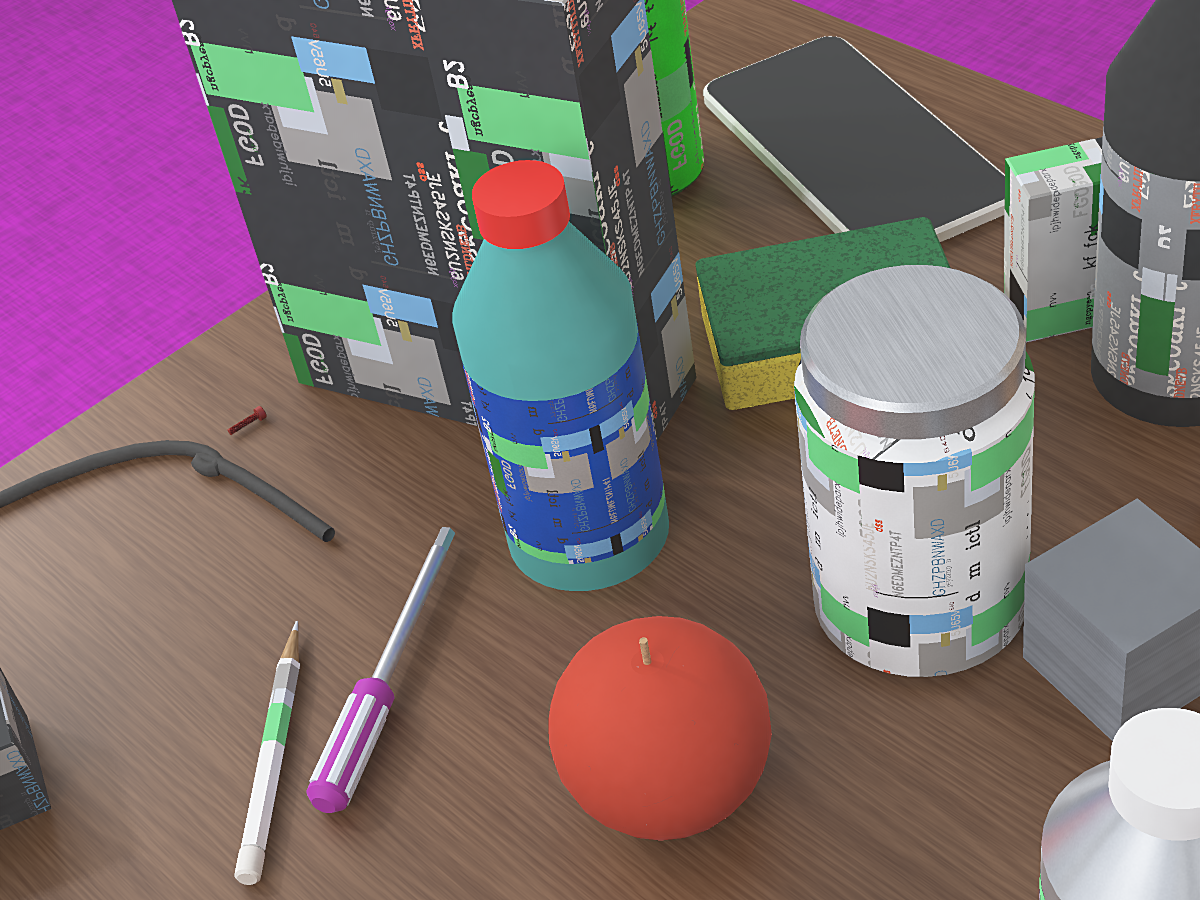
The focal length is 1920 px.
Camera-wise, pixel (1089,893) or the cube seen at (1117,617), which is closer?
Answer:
pixel (1089,893)
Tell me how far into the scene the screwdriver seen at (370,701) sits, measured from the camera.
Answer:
about 66.1 cm
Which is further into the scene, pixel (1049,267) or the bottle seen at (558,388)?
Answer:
pixel (1049,267)
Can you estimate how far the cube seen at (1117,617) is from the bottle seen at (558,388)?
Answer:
about 19.3 cm
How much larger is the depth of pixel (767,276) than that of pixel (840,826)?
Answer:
about 15.5 cm
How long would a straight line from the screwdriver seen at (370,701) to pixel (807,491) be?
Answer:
about 16.8 cm
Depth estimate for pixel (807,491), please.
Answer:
about 62.5 cm
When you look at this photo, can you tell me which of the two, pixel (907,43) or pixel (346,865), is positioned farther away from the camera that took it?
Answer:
pixel (907,43)
